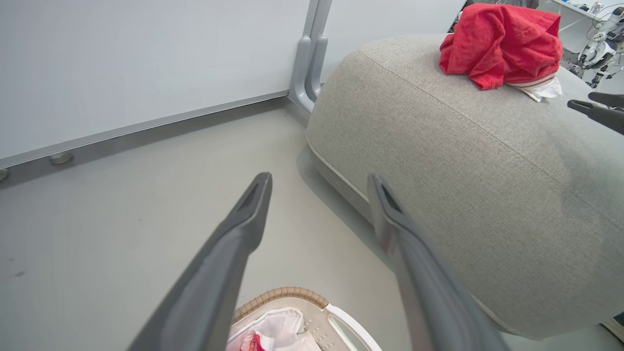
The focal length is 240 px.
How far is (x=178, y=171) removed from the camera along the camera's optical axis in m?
0.527

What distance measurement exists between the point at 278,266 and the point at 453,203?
0.318 meters

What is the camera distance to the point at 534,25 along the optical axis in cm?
30.5

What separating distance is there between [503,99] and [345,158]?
261 mm

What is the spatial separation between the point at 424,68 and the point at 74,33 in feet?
1.729

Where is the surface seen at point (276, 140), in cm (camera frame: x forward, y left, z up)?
(68.4, 10.2, 7.6)

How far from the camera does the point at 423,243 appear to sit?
2.85 inches

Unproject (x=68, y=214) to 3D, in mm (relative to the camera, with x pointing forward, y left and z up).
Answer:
(403, 436, -86)

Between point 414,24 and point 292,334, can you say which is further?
point 414,24

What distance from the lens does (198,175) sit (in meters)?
0.534

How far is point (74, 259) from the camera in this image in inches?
14.27

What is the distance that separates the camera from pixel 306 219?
1.751 feet

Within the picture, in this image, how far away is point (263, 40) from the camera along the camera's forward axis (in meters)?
0.561

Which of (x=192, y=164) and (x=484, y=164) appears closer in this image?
(x=484, y=164)

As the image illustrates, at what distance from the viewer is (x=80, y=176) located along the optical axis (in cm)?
45.4

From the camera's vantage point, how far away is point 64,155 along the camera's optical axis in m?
0.465

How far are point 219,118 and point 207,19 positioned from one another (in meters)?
0.285

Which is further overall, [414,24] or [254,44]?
[414,24]

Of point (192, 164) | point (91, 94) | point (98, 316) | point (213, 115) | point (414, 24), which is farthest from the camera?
point (414, 24)

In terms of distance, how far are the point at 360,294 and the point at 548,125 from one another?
0.408m

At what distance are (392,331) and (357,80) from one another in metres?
0.450

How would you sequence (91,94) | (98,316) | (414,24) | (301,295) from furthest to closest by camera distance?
(414,24)
(91,94)
(98,316)
(301,295)

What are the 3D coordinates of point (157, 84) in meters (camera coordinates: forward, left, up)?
(0.461, 0.305, 0.163)
